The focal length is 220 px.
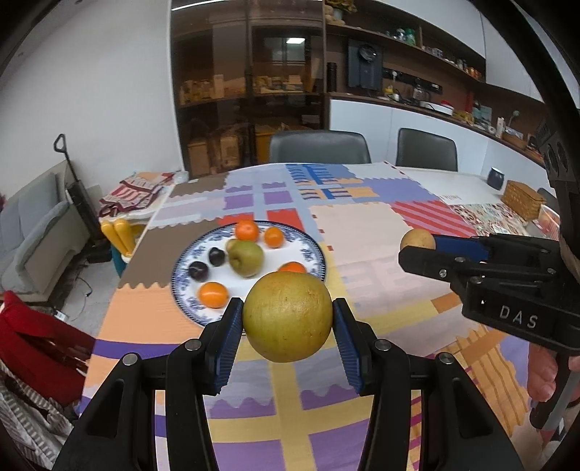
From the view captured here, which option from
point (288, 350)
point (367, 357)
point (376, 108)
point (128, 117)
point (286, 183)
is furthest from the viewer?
point (128, 117)

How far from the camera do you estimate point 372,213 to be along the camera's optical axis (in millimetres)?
439

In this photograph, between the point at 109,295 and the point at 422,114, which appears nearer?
the point at 422,114

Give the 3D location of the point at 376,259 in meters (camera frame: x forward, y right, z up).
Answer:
(0.326, 0.137, -0.020)

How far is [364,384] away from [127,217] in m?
1.281

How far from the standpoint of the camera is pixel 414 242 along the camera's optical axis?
14.4cm

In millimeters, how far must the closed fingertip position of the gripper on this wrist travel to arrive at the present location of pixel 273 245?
215

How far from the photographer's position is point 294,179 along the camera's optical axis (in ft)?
1.907

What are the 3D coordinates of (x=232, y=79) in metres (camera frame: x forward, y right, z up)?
(0.970, -0.308, 0.942)

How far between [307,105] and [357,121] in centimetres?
37.1

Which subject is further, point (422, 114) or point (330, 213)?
point (422, 114)

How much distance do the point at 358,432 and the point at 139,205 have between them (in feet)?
4.314

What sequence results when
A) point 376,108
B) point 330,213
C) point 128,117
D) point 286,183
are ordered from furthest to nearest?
point 128,117
point 376,108
point 286,183
point 330,213

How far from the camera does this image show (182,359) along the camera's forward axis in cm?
6.7

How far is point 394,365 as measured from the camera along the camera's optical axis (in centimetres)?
6.3

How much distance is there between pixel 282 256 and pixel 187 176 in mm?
1063

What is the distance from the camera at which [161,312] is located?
0.249 m

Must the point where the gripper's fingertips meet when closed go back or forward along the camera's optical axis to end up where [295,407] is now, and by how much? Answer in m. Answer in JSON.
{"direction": "forward", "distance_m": 0.038}

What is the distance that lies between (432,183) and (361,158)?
0.885 ft

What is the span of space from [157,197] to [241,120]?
2.178ft

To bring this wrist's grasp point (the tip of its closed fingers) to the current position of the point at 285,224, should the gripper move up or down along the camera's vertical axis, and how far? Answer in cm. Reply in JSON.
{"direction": "up", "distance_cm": 7.2}

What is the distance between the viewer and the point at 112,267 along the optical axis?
4.469 feet

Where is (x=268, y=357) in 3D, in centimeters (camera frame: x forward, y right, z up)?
(10.8, -1.0, -5.9)

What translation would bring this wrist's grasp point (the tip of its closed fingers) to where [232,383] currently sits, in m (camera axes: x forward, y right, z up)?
(0.056, -0.054, -0.101)

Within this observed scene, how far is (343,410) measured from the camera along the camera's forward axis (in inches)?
6.41

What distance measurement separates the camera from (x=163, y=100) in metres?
1.098

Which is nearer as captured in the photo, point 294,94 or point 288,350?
point 288,350
